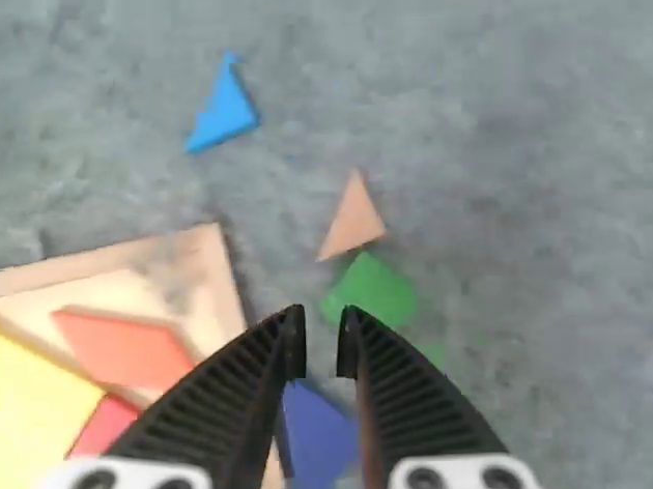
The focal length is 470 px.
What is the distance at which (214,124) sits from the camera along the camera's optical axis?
220mm

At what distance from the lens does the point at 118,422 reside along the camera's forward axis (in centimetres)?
20.2

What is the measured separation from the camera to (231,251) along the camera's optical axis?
0.739 ft

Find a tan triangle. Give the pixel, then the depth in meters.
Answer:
[351, 219], 0.223 meters

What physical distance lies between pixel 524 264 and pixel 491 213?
0.03 metres

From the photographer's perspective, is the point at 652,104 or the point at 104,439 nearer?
the point at 104,439

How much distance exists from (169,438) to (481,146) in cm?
21.3

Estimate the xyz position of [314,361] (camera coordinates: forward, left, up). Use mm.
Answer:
(226, 6, -56)

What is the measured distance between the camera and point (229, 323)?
8.62 inches

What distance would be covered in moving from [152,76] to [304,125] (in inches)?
3.02

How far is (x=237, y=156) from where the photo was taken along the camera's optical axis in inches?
9.05

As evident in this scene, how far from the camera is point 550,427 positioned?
0.24 metres

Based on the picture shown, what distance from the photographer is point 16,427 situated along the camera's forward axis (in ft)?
0.65

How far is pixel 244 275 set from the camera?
22.5cm

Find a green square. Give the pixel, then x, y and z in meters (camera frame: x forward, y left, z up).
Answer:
[372, 290], at (0.221, -0.022, -0.022)

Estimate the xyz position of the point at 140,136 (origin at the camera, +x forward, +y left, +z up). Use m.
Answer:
(0.225, 0.089, 0.052)

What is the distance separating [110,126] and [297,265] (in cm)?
11.1
